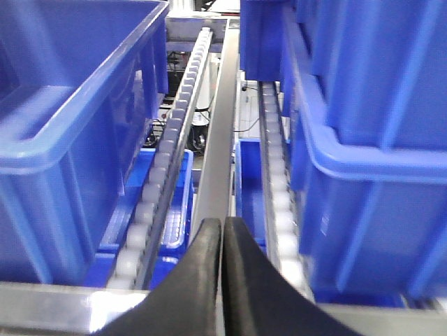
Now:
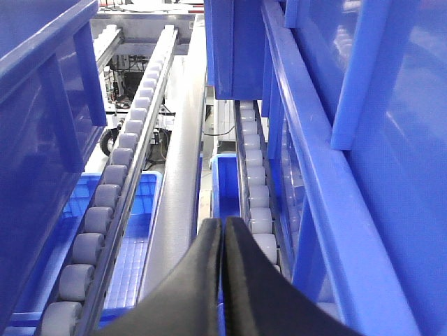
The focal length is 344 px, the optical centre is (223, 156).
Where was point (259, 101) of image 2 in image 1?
[278, 83]
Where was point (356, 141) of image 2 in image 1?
[323, 70]
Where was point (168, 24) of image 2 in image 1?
[205, 27]
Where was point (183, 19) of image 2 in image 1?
[217, 22]
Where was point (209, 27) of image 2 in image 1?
[243, 25]
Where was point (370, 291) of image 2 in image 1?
[317, 113]
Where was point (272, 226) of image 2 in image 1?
[282, 156]
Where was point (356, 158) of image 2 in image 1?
[323, 78]
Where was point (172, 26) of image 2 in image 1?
[208, 28]
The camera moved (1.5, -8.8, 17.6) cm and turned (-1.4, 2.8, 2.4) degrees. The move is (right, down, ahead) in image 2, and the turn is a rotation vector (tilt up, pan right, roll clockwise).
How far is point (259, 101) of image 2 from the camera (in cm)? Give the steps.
Same point in image 1: (278, 83)
Lens distortion: small
With the camera's turn undone = (278, 83) rotated by (1.4, -2.8, -2.4) degrees = (258, 73)
Shift in y = 73 − 101 = -28 px
Pixels from centre = 73 − 156 = -83 px
Depth = (focal length × move down − pixels from centre × move ahead) ÷ shift = (344 × (-8.8) − (-83) × 17.6) ÷ (-28) = (-3027.2 − (-1460.8)) ÷ (-28) = -1566.4 ÷ (-28) = 55.9 cm
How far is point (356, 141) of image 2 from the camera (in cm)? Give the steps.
Same point in image 1: (323, 70)
Lens distortion: small
With the camera's turn undone = (323, 70) rotated by (1.4, -2.8, -2.4) degrees = (302, 58)
Shift in y = 58 − 141 = -83 px
Pixels from centre = 58 − 156 = -98 px
Depth = (focal length × move down − pixels from centre × move ahead) ÷ shift = (344 × (-8.8) − (-98) × 17.6) ÷ (-83) = (-3027.2 − (-1724.8)) ÷ (-83) = -1302.4 ÷ (-83) = 15.7 cm
